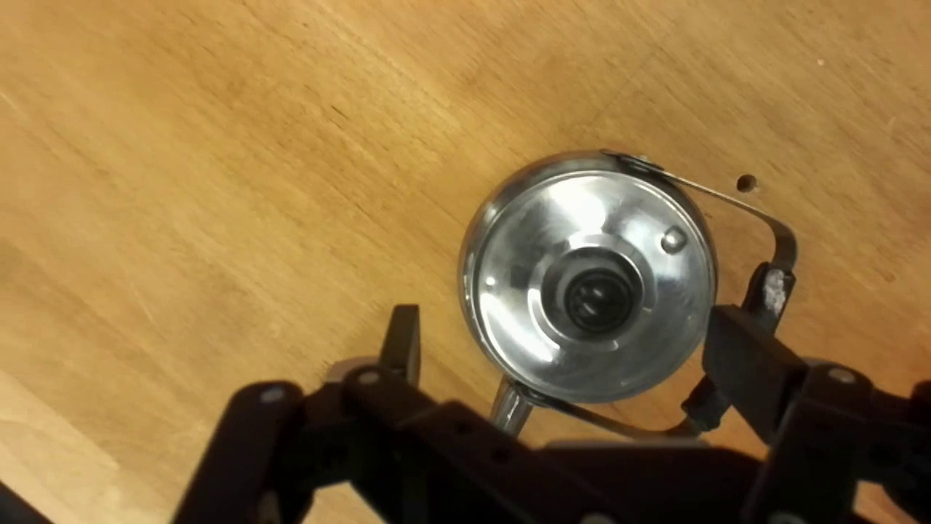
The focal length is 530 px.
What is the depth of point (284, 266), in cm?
30.5
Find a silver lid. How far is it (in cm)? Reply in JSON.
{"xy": [586, 264], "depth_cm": 21.5}
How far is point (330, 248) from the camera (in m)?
0.30
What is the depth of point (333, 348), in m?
0.31
